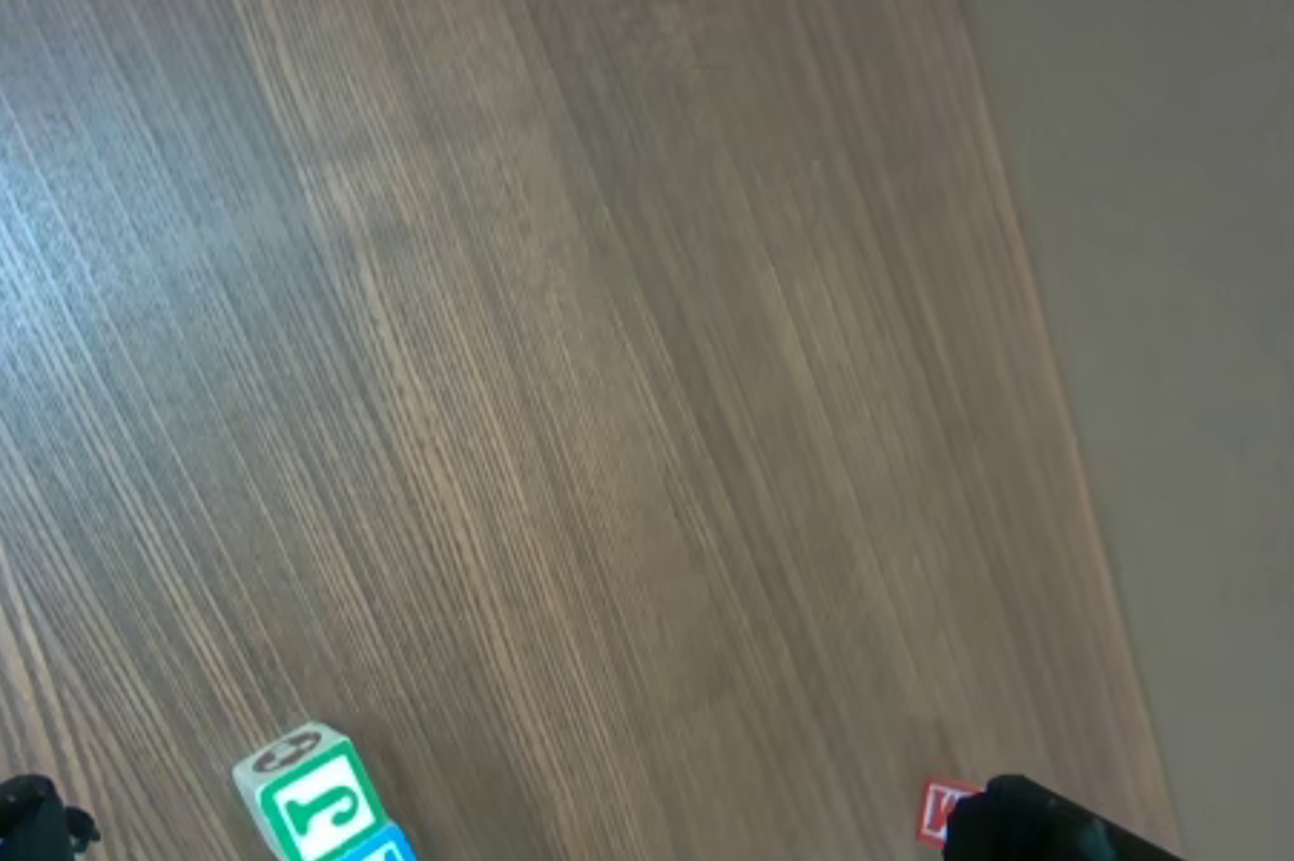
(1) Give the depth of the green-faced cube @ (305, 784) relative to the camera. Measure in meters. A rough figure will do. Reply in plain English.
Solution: The green-faced cube @ (305, 784) has a depth from the camera of 0.26 meters.
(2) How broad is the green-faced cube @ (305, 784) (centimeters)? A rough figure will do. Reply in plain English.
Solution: The green-faced cube @ (305, 784) is approximately 3 centimeters in width.
